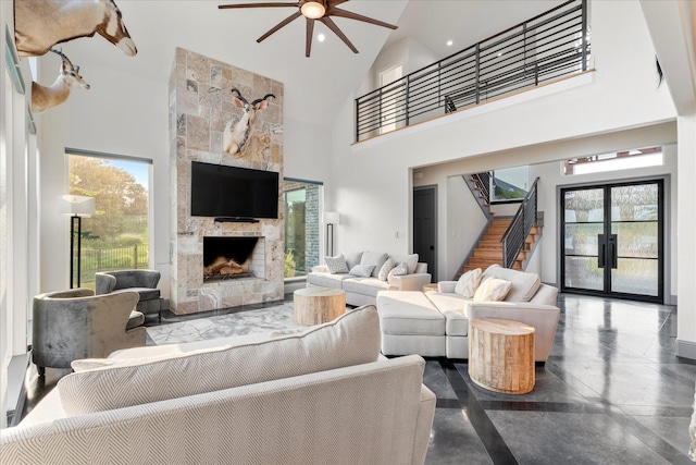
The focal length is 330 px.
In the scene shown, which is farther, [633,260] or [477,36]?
[477,36]

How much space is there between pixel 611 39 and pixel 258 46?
4.94 metres

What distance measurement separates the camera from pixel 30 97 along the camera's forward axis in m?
2.92

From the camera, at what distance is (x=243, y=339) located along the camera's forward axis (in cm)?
206

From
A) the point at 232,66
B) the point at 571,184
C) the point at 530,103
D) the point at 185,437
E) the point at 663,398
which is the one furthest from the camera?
the point at 571,184

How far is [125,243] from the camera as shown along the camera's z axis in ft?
16.8

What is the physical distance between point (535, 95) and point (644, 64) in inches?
43.1

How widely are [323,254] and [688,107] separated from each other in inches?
240

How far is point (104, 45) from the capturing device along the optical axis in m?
4.64

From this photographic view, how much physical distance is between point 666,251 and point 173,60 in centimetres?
878

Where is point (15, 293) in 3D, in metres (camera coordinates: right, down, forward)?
(-2.95, 0.54, 2.92)

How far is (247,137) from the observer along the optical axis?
5668 millimetres

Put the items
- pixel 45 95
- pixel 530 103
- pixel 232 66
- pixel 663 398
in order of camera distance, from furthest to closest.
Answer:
pixel 232 66 → pixel 530 103 → pixel 45 95 → pixel 663 398

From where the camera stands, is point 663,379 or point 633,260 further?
point 633,260

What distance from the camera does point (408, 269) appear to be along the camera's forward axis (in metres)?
5.54

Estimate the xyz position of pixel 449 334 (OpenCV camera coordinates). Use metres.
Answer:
(0.97, 0.97, 3.13)

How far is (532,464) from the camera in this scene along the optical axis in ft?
5.76

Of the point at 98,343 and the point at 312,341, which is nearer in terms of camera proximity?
the point at 312,341

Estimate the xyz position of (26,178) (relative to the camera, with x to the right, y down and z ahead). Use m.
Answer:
(-3.04, -0.51, 3.11)

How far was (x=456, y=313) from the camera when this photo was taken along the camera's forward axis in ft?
10.5

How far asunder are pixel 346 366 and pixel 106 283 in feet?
14.1

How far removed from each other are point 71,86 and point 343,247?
5337mm

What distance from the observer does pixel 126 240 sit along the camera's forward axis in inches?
202
